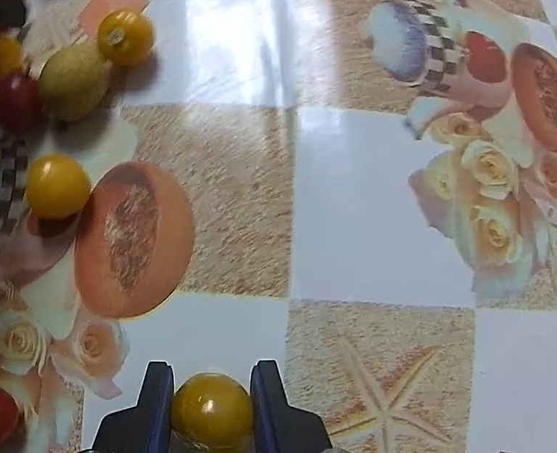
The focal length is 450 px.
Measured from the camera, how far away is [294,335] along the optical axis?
0.134 m

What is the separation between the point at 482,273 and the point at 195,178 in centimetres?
10.2

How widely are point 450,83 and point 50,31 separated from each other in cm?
16.7

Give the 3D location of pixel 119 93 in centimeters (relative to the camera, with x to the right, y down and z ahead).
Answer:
(-5.8, -5.1, 15.6)

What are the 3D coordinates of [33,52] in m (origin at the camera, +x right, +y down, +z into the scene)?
(-0.102, -0.078, 0.163)

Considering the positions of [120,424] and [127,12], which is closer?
[120,424]

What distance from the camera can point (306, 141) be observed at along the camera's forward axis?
0.151m

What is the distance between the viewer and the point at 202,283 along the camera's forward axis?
13.7 centimetres

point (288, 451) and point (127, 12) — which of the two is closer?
point (288, 451)

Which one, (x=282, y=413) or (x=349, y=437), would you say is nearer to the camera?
(x=282, y=413)

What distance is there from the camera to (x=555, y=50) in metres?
0.168

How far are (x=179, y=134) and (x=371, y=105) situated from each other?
0.225 feet

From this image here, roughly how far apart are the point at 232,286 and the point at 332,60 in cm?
9.1

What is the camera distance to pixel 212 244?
14.1 cm

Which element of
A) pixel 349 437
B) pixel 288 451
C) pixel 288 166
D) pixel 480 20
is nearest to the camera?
pixel 288 451

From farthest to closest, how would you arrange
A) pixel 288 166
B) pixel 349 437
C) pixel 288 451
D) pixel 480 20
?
pixel 480 20 → pixel 288 166 → pixel 349 437 → pixel 288 451

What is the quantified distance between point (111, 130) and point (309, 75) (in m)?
0.074

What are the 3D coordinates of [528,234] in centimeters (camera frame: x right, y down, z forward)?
(9.0, 0.1, 14.4)

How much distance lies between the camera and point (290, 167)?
0.148m

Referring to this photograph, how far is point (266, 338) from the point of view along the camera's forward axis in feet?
0.438

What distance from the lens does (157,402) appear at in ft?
0.296

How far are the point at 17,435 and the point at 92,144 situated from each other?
0.107 meters

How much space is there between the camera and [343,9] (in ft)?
0.550
